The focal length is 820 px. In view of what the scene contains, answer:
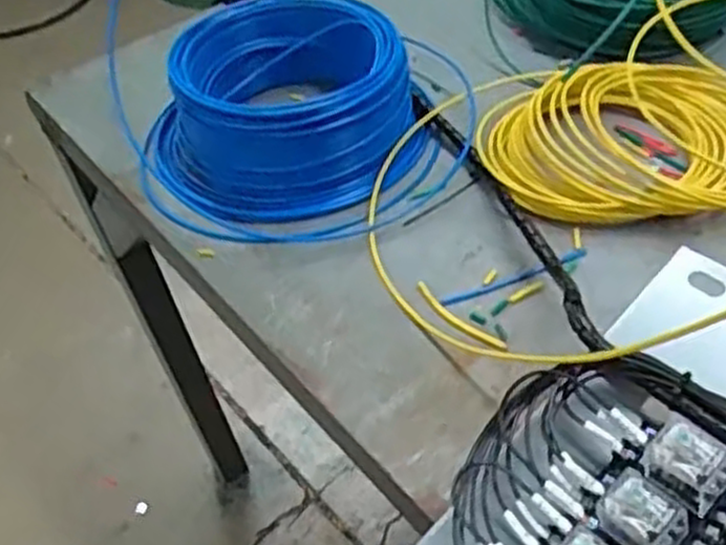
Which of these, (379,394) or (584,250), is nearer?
(379,394)

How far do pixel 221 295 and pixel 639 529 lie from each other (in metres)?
0.33

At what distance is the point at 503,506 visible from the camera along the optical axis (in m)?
0.37

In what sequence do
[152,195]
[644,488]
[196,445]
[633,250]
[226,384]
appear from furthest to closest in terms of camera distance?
[226,384]
[196,445]
[152,195]
[633,250]
[644,488]

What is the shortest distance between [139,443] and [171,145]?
24.67 inches

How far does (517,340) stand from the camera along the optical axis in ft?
1.61

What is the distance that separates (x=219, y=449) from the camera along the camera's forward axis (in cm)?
111.9

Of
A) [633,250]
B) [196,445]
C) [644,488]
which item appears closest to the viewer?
[644,488]

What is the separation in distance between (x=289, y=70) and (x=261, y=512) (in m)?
0.68

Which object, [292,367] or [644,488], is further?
[292,367]

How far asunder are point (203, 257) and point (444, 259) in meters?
0.17

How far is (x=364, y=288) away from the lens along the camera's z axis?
0.53 metres

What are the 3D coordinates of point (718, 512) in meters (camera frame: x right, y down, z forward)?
(0.149, 0.101, 0.333)

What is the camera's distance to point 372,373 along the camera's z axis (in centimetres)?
48.2

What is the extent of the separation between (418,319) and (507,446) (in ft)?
0.44

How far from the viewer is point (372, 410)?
1.535 ft

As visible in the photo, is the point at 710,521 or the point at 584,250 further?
the point at 584,250

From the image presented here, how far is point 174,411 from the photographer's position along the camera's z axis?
1.09 meters

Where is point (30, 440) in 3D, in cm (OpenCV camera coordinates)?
(-63.5, 32.3, 157.8)

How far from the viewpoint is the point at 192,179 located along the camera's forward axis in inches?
24.30

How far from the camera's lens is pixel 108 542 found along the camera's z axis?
1.14 m

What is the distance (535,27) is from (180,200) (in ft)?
1.11

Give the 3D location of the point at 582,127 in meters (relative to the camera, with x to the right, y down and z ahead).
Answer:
(0.155, -0.102, 0.579)
